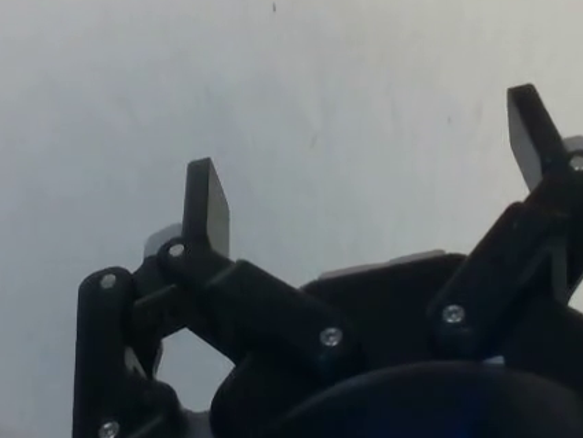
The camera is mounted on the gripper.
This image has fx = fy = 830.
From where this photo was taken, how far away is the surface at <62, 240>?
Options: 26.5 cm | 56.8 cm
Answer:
56.8 cm
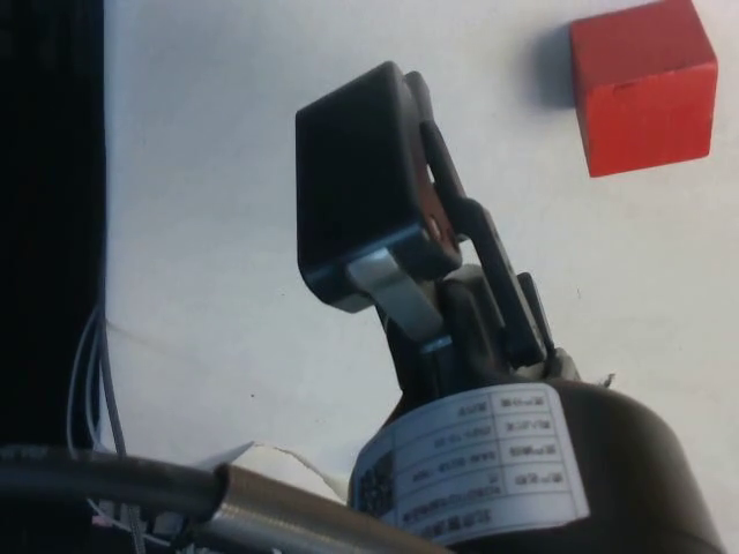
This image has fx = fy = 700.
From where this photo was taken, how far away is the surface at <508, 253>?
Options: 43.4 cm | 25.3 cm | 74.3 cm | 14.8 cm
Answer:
43.4 cm
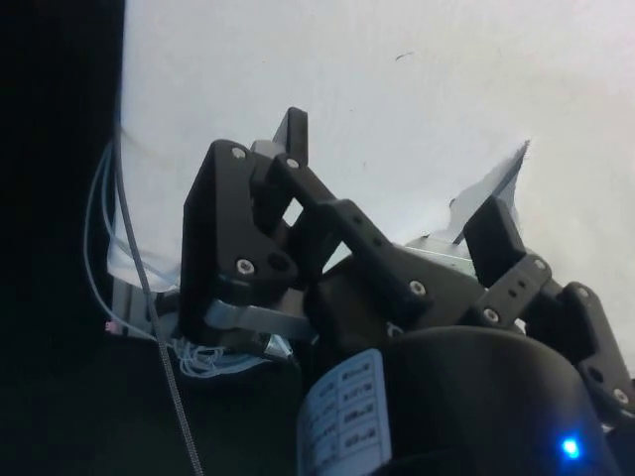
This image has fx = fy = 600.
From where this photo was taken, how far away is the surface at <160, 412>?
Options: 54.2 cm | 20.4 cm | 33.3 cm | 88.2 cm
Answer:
88.2 cm
